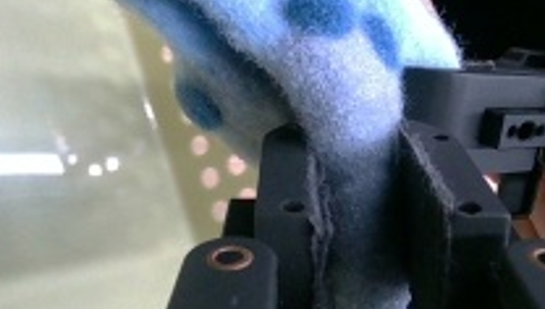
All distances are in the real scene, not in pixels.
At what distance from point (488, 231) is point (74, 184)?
184 millimetres

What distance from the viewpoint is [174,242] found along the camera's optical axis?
0.25 meters

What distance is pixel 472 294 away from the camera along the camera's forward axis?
0.07 meters

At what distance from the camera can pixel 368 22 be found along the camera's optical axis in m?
0.10

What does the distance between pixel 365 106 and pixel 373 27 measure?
0.02m

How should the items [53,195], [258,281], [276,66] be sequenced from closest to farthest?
[258,281] → [276,66] → [53,195]

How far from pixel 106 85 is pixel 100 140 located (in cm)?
2.8

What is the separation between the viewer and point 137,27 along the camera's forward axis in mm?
271

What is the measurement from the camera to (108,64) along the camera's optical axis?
0.844 feet

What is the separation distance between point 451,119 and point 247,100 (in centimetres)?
4.9

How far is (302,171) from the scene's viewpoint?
8.8 cm

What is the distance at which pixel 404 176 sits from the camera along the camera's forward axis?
9.5cm

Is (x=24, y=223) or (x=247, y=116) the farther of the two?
(x=24, y=223)

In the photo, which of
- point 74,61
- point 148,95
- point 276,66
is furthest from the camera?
point 148,95

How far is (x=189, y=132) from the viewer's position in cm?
25.3

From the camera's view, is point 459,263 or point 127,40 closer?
point 459,263

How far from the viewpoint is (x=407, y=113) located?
12.3 cm

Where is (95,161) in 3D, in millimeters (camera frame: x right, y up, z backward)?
(-71, -2, -234)

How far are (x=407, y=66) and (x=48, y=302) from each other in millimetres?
150

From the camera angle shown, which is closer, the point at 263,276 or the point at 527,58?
the point at 263,276

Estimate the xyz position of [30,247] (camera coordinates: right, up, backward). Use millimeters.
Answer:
(-83, -32, -202)

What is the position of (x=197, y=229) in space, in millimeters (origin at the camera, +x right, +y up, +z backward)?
(-32, -32, -252)
